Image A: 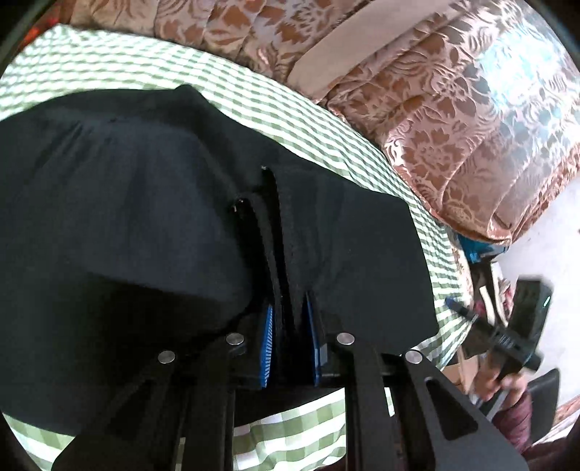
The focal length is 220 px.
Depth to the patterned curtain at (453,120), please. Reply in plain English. The patterned curtain at (453,120) is at a depth of 373 mm.
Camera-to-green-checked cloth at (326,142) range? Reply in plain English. As far as I can tell, the green-checked cloth at (326,142) is 346 mm from the camera.
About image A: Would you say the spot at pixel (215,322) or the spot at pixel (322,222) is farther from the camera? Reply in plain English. Of the spot at pixel (215,322) and the spot at pixel (322,222), the one farther from the camera is the spot at pixel (322,222).
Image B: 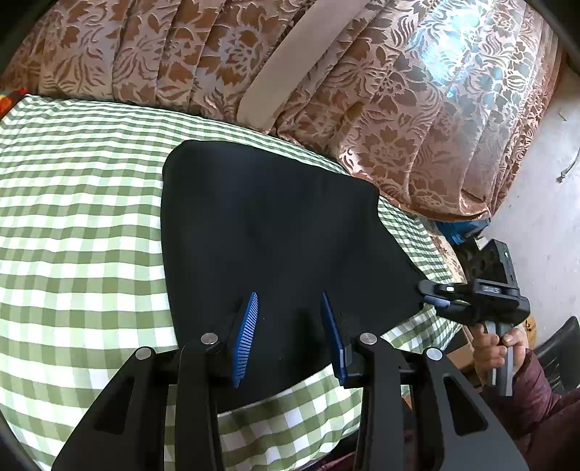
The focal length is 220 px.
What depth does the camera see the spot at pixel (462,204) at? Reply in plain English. The spot at pixel (462,204) sits 608 mm from the camera.
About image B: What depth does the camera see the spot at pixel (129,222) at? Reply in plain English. The range from the camera to the spot at pixel (129,222) is 170 mm.
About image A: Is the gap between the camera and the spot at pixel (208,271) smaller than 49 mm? no
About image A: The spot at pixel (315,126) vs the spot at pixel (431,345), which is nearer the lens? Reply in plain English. Between the spot at pixel (431,345) and the spot at pixel (315,126), the nearer to the camera turns out to be the spot at pixel (431,345).
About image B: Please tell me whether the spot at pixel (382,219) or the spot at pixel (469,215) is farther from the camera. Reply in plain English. For the spot at pixel (382,219) versus the spot at pixel (469,215), the deeper object is the spot at pixel (469,215).
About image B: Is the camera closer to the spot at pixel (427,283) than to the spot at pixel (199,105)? yes
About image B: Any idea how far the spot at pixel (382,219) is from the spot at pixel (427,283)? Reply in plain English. The actual distance between the spot at pixel (382,219) and the spot at pixel (427,283) is close to 334 mm.
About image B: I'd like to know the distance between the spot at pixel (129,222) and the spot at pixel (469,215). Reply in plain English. Measured in 3D, the distance from the spot at pixel (129,222) to the spot at pixel (469,215) is 979 mm.
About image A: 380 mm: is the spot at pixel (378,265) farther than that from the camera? no
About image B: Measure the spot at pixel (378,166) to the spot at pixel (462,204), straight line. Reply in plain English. The real-world distance between the spot at pixel (378,166) and the spot at pixel (462,204) is approximately 355 mm.
